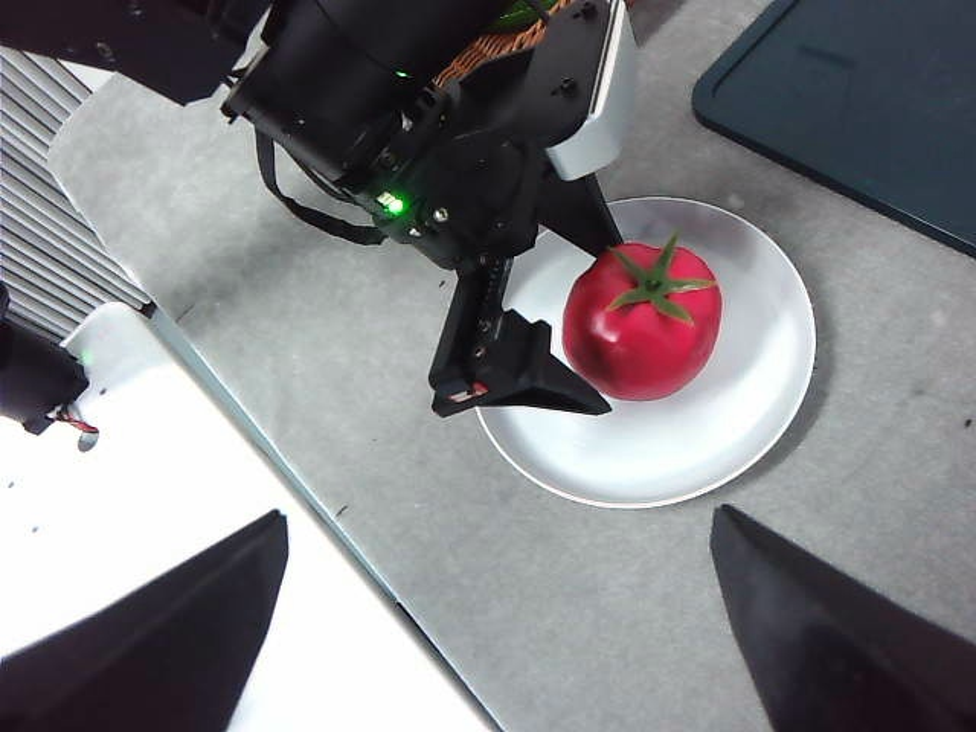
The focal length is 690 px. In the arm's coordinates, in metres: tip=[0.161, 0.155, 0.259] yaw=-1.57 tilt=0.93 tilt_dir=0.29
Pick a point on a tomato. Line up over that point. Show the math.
Tomato: pixel (641, 325)
Where the gripper would land: (681, 664)
Gap right in the picture ≈ 0.010 m, ignoring height (the point only appears left of the landing spot because of the viewpoint)
Gap up in the picture ≈ 0.130 m
Picture right, in the arm's axes = (cos(yaw), sin(yaw)) = (cos(-1.57), sin(-1.57)) = (0.001, -1.000)
Picture up, in the arm's axes = (-sin(yaw), cos(yaw)) = (1.000, 0.001)
Move = gap right × picture right + gap up × picture up = 0.010 × (0.001, -1.000) + 0.130 × (1.000, 0.001) = (0.130, -0.010) m
New position = tip + move = (0.161, 0.155) + (0.130, -0.010) = (0.291, 0.145) m
Distance to move = √(0.130² + (-0.010)²) = 0.130 m
Lined up before moving (within 0.02 m)? 0.130 ≥ 0.02, so no
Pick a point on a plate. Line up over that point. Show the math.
Plate: pixel (685, 450)
Where the gripper would land: (681, 664)
Gap right in the picture ≈ 0.015 m
Gap up in the picture ≈ 0.100 m
Picture right, in the arm's axes = (cos(yaw), sin(yaw)) = (cos(-1.57), sin(-1.57)) = (0.001, -1.000)
Picture up, in the arm's axes = (-sin(yaw), cos(yaw)) = (1.000, 0.001)
Move = gap right × picture right + gap up × picture up = 0.015 × (0.001, -1.000) + 0.100 × (1.000, 0.001) = (0.100, -0.015) m
New position = tip + move = (0.161, 0.155) + (0.100, -0.015) = (0.261, 0.140) m
Distance to move = √(0.100² + (-0.015)²) = 0.101 m
Lined up before moving (within 0.02 m)? 0.101 ≥ 0.02, so no
